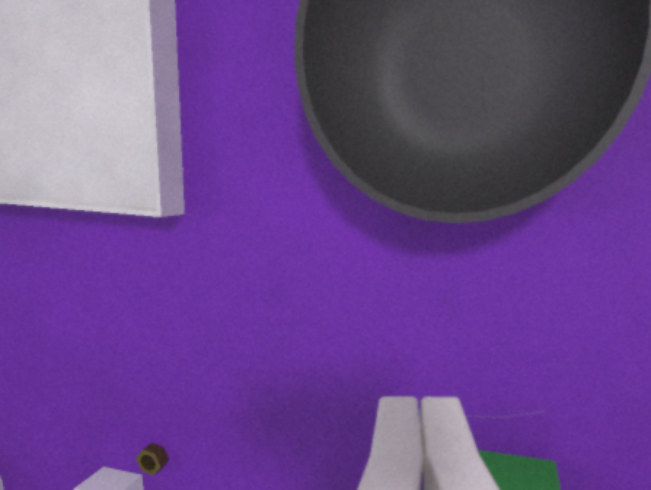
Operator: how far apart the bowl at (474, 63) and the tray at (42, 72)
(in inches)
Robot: 7.3
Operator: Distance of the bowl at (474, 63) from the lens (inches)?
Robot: 6.4
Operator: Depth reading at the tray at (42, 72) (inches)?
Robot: 9.0
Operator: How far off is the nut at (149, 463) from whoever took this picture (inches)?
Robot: 9.5
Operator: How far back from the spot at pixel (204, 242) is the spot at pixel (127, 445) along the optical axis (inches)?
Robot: 1.4
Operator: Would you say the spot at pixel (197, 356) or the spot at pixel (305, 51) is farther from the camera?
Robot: spot at pixel (197, 356)
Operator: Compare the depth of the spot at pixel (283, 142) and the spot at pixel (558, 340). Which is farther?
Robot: spot at pixel (283, 142)
